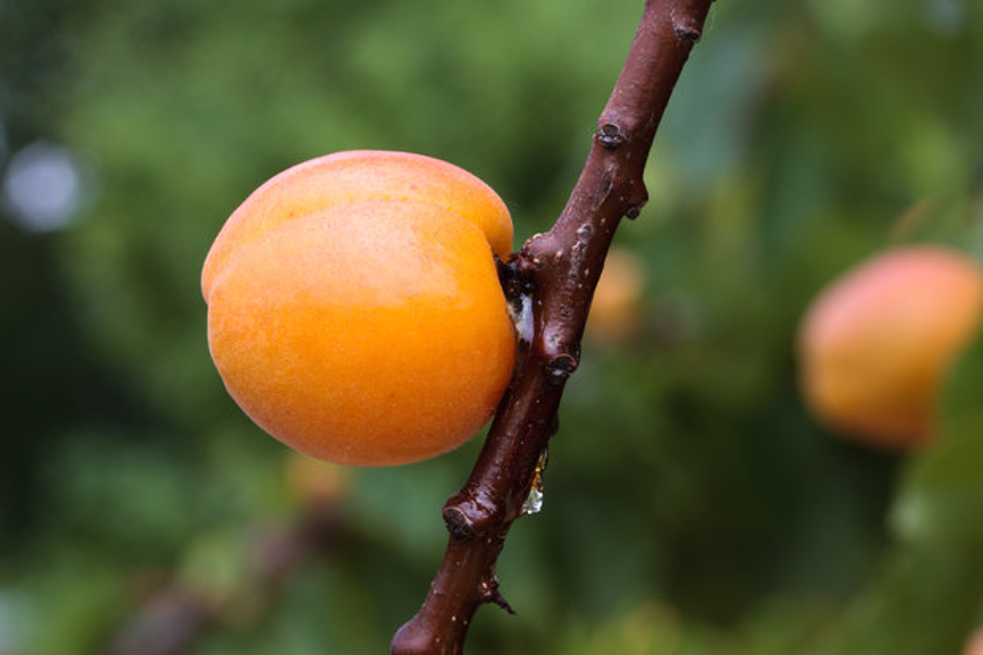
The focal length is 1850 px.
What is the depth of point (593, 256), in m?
0.264
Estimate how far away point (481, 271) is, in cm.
27.6
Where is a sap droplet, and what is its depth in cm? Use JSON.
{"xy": [535, 489], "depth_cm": 27.1}
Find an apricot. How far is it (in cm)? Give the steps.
Position in the image: (363, 306)
Edge pixels: (363, 151), (363, 462)
Size in the image = 462 − 151 = 311 px
Physical size ≈ 4.6 cm
Depth = focal length × physical size / size in the image = 1850 × 4.6 / 311 = 27.4 cm
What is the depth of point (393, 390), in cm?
27.3
